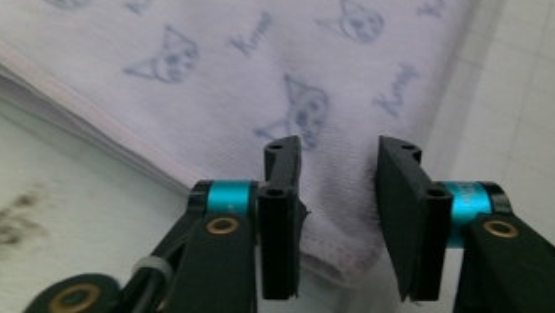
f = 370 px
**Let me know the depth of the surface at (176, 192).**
approximately 121 millimeters

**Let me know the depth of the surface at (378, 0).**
approximately 164 millimeters

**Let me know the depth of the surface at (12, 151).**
approximately 146 millimeters

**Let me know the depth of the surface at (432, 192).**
approximately 74 millimeters

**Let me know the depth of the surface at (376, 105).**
approximately 129 millimeters

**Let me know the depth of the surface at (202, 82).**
approximately 135 millimeters

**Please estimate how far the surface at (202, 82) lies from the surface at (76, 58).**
approximately 42 millimeters

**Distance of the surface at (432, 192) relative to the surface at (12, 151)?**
approximately 152 millimeters

